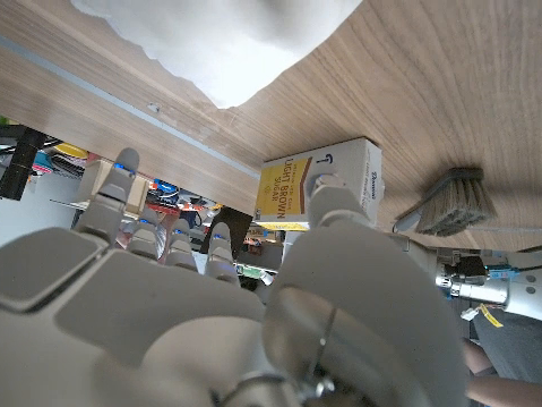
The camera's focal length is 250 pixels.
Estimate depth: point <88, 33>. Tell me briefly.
0.207 metres from the camera.
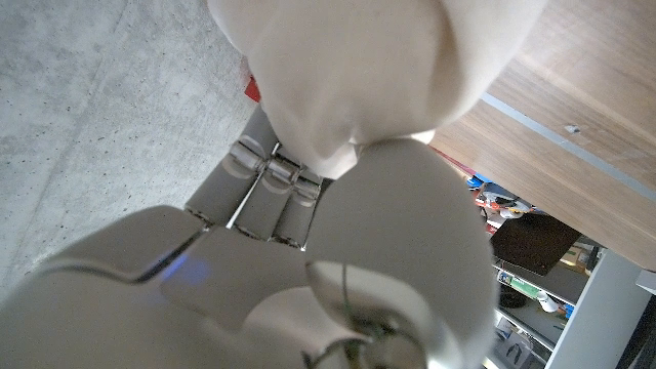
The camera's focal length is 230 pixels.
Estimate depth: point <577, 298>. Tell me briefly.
1.480 metres from the camera.
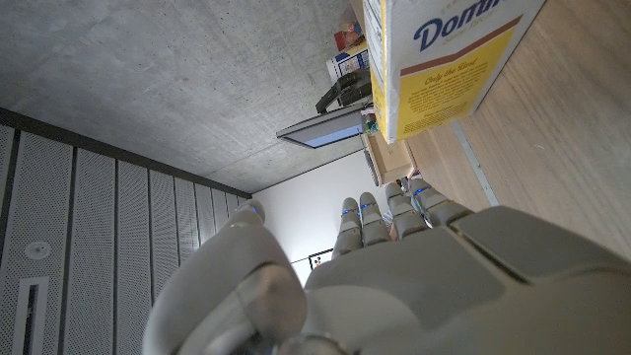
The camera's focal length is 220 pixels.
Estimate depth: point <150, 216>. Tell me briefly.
1.466 metres from the camera.
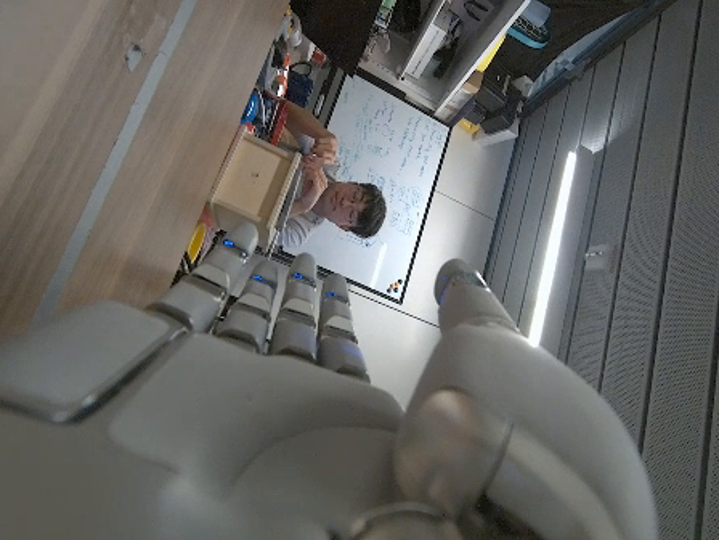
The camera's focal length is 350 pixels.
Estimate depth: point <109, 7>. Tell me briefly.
0.199 metres from the camera.
